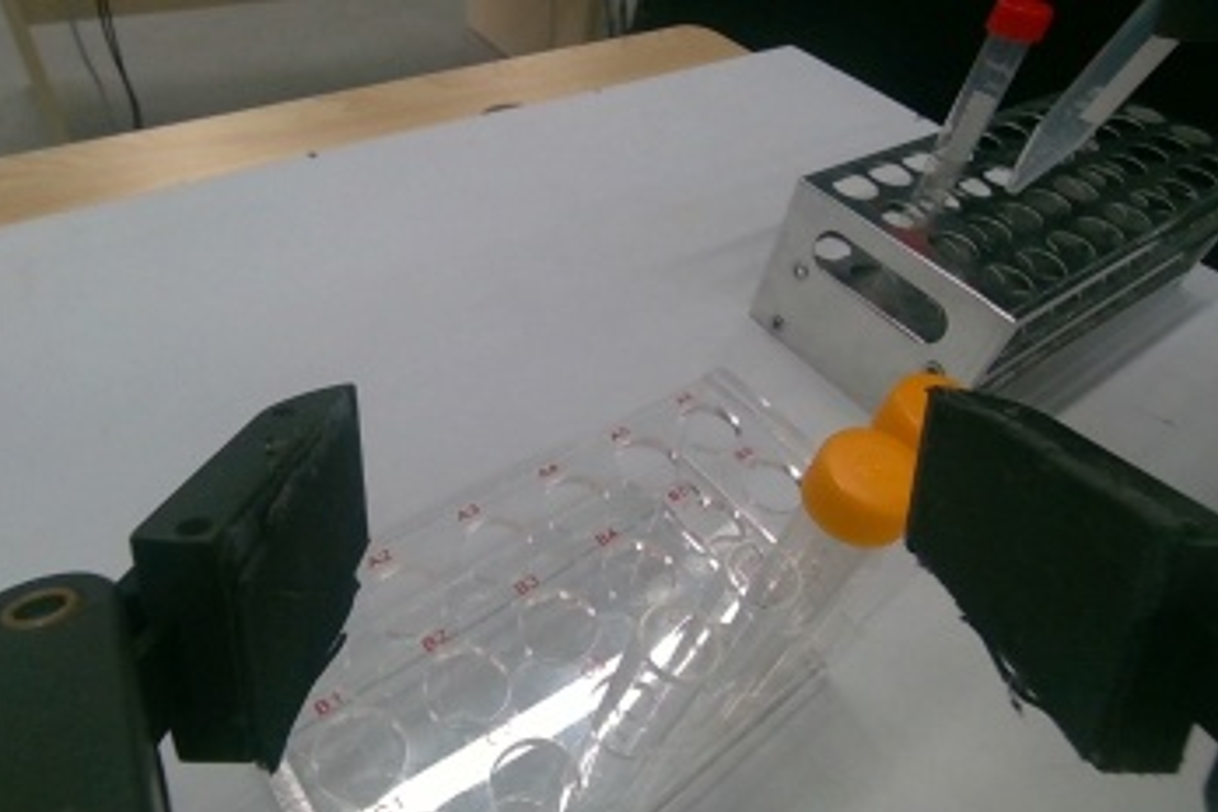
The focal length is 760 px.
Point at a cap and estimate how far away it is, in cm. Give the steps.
Location: (862, 470)
Endpoints: (857, 428), (857, 544)
Apparent span = 544 - 428 = 116 px
Physical span ~ 2.2 cm
Distance from the camera = focal length * physical span / apparent span = 760 * 2.2 / 116 = 14.4 cm
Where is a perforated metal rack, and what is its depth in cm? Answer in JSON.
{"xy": [960, 295], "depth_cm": 27.1}
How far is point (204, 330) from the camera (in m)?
0.32
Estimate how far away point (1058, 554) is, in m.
0.07
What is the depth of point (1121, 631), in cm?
6.6
